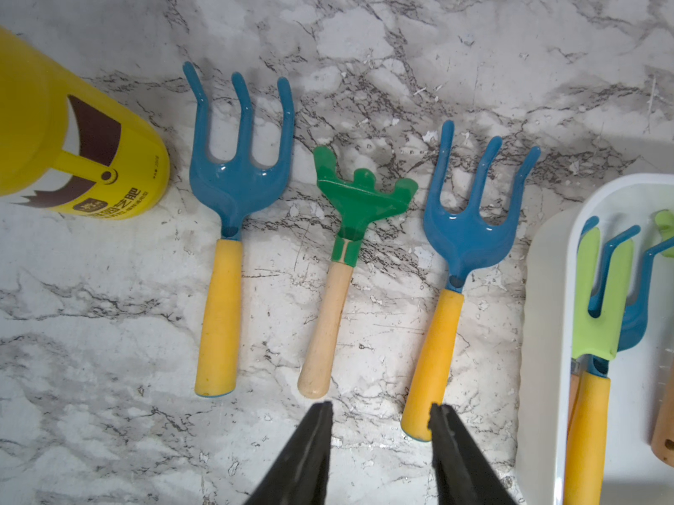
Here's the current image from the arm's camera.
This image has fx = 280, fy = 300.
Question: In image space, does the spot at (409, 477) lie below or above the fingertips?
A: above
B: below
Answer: B

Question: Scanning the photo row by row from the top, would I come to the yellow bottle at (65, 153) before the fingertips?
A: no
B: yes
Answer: B

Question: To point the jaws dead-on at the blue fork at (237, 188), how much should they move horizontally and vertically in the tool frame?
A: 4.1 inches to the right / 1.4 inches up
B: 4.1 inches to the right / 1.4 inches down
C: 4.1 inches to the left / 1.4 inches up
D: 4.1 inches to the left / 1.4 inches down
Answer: C

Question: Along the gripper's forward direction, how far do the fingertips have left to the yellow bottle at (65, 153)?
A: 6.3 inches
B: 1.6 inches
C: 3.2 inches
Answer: C

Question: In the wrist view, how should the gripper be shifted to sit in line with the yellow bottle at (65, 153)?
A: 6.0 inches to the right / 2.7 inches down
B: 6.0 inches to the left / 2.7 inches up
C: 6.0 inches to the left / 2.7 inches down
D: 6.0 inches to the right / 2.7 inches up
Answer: B

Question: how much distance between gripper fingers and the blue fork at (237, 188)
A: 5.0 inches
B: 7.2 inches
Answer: B

